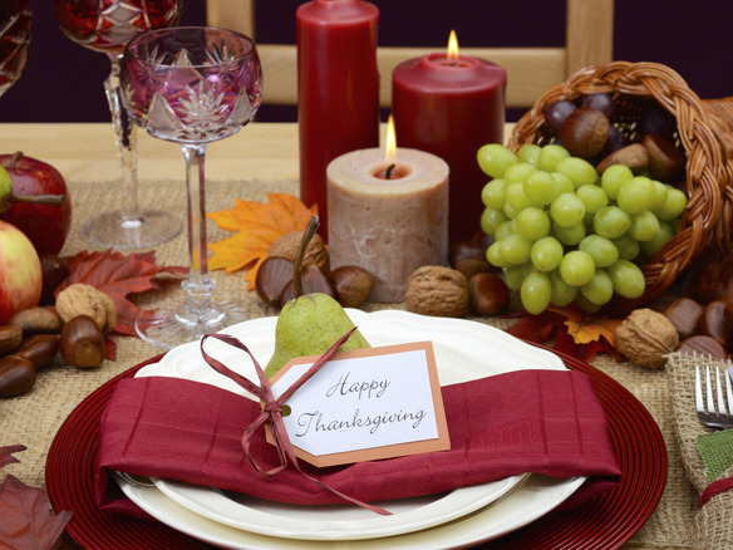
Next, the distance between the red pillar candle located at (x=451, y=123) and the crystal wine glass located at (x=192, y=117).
8.9 inches
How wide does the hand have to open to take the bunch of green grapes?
4.4 inches
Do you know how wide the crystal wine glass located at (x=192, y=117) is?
2.7 inches
